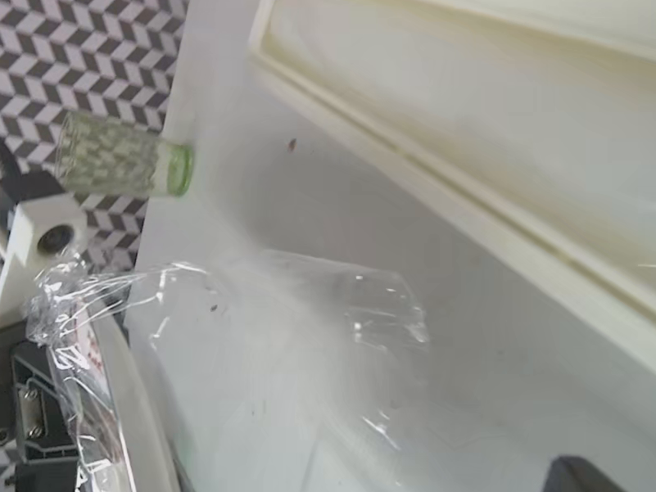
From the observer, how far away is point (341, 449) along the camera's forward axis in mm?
351

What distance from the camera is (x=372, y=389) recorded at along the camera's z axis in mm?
337

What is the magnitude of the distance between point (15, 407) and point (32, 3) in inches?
19.43

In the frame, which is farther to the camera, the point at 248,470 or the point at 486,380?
the point at 248,470

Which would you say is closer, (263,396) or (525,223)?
(525,223)

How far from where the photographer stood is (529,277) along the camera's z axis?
0.273 metres

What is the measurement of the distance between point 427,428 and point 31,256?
21.7cm

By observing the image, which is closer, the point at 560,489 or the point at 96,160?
the point at 560,489

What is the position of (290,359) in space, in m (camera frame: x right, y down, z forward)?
(-0.030, 0.070, 0.392)

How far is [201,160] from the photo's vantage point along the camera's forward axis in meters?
0.525

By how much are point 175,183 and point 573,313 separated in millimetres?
398

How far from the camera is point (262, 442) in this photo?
40.7 cm

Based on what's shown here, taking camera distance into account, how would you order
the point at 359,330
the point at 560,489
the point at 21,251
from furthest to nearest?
1. the point at 359,330
2. the point at 21,251
3. the point at 560,489

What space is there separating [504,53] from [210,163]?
0.301 meters

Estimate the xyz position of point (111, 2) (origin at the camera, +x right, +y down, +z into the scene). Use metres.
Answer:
(-0.274, -0.289, 0.633)

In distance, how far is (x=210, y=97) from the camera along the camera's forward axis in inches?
20.75

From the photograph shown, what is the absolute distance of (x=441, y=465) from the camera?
0.988 ft

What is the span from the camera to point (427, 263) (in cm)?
31.3

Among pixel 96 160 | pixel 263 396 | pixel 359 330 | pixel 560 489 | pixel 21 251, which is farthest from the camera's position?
pixel 96 160

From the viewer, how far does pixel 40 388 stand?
27.3cm

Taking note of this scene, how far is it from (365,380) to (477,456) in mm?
72

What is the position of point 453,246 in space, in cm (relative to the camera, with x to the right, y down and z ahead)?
(5.9, -0.2, 30.3)
